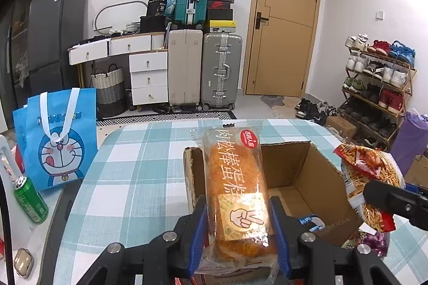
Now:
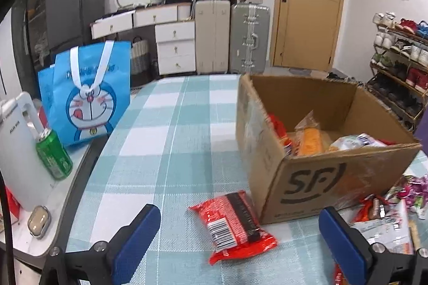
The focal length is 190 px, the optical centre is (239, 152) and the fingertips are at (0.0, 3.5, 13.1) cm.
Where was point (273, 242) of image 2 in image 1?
out of view
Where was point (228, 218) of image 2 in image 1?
out of view
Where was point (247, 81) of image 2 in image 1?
[188, 158]
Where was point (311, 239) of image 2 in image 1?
out of view
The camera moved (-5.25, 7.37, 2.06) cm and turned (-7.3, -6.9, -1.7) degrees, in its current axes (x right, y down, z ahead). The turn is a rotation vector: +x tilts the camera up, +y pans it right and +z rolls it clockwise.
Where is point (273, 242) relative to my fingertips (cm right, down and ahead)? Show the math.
Same point in image 1: out of view, so can't triangulate
Depth ≈ 19.8 cm
Right of the camera ≈ 3.9 cm
Down from the camera ≈ 10.4 cm
Offset = (right, down, depth) − fingertips = (3.9, 10.4, 19.8) − (0.0, 3.5, 13.1) = (3.9, 6.9, 6.7) cm
Is that point where the fingertips would close? no
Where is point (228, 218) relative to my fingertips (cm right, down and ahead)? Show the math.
Same point in image 1: out of view, so can't triangulate
Depth ≈ 20.5 cm
Right of the camera ≈ -1.2 cm
Down from the camera ≈ 7.4 cm
Offset = (right, down, depth) − fingertips = (-1.2, 7.4, 20.5) − (0.0, 3.5, 13.1) = (-1.2, 3.9, 7.4) cm
Is that point where the fingertips would close? no
